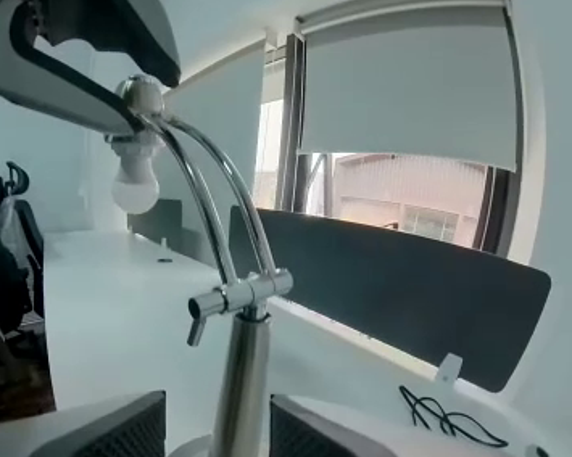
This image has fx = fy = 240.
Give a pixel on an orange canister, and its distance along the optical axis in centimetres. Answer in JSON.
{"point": null, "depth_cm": null}
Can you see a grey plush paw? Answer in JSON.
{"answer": false}
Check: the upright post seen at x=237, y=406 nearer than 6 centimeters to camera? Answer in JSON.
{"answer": false}
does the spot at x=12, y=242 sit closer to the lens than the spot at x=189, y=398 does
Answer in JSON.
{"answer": false}
